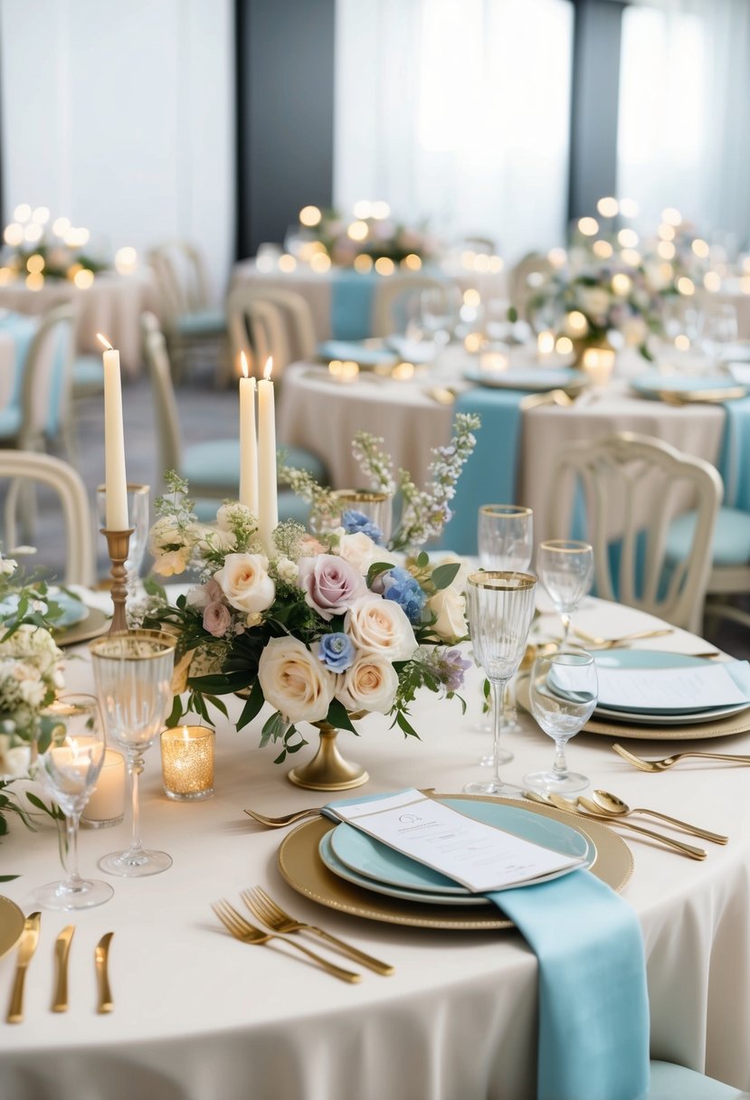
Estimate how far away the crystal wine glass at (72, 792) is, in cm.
113.0
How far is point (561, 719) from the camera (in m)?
1.403
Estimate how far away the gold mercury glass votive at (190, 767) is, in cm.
143.9
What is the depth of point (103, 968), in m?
1.059
